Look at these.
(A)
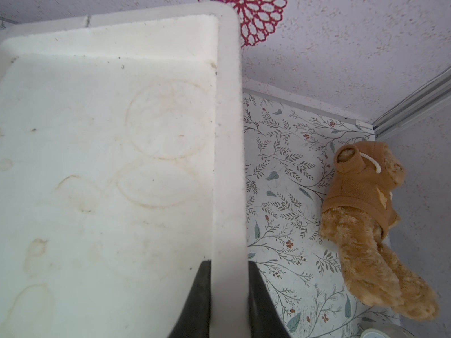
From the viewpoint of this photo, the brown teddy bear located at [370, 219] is 0.320 meters away.
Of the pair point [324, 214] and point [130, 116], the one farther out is point [324, 214].
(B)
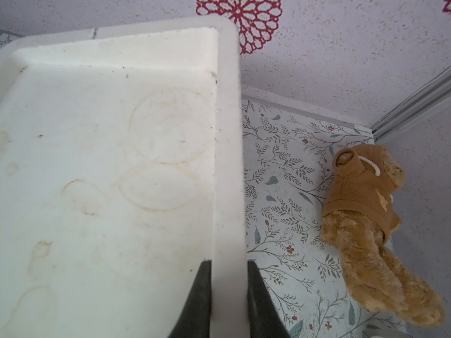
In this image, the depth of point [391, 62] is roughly 0.388 meters.
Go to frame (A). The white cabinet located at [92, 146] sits 0.129 meters from the camera.
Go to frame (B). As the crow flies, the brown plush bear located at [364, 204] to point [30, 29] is 0.833 meters.
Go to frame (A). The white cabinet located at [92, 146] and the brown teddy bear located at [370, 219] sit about 0.398 meters from each other.
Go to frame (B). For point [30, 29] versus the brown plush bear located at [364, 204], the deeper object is point [30, 29].
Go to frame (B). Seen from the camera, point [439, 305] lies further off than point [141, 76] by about 0.116 meters.
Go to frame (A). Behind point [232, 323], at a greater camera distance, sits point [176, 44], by 0.070 meters.
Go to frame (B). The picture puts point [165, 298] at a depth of 0.102 meters.
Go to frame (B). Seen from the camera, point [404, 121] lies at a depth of 0.465 meters.
